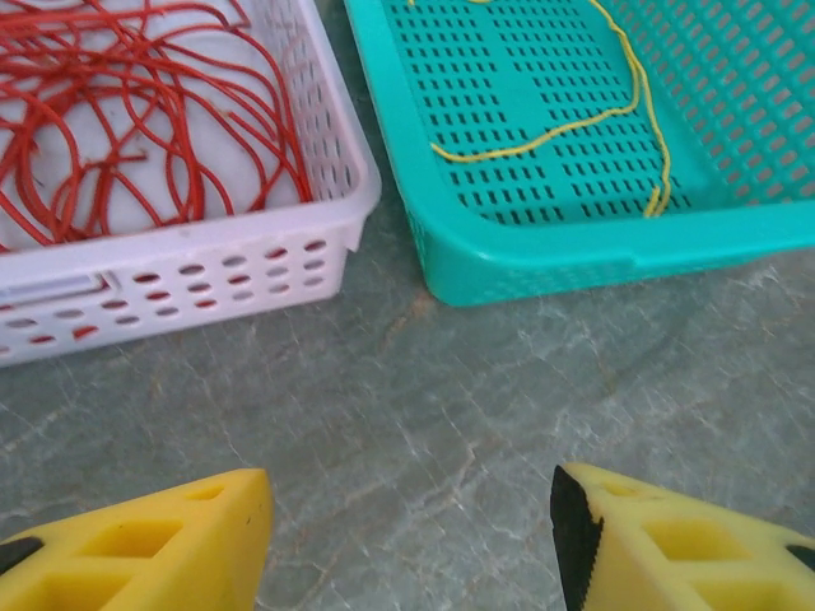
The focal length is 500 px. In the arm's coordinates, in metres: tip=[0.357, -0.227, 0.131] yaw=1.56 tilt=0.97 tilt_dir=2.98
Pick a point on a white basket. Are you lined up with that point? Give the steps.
White basket: pixel (256, 255)
Spot straight below the gripper: (348, 539)
Offset right in the image ≈ -0.043 m
Offset up in the image ≈ 0.088 m
Image right, in the arm's axes = (cos(yaw), sin(yaw)) = (cos(1.56), sin(1.56)) = (0.011, 1.000)
Image up, in the arm's axes = (-sin(yaw), cos(yaw)) = (-1.000, 0.011)
Move = offset right * image right + offset up * image up = -0.043 * (0.011, 1.000) + 0.088 * (-1.000, 0.011) = (-0.088, -0.042) m
Goal = tip + move = (0.357, -0.227) + (-0.088, -0.042) = (0.269, -0.269) m
Distance to move = sqrt((-0.088)^2 + (-0.042)^2) = 0.098 m
Lined up (within 0.02 m)? 0.098 >= 0.02, so no
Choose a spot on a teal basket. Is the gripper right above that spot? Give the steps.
Teal basket: pixel (467, 77)
Spot straight below the gripper: (348, 539)
Offset right in the image ≈ 0.062 m
Offset up in the image ≈ 0.271 m
Image right, in the arm's axes = (cos(yaw), sin(yaw)) = (cos(1.56), sin(1.56)) = (0.011, 1.000)
Image up, in the arm's axes = (-sin(yaw), cos(yaw)) = (-1.000, 0.011)
Move = offset right * image right + offset up * image up = 0.062 * (0.011, 1.000) + 0.271 * (-1.000, 0.011) = (-0.270, 0.065) m
Goal = tip + move = (0.357, -0.227) + (-0.270, 0.065) = (0.087, -0.162) m
Distance to move = sqrt((-0.270)^2 + 0.065^2) = 0.278 m
Lined up (within 0.02 m)? 0.278 >= 0.02, so no
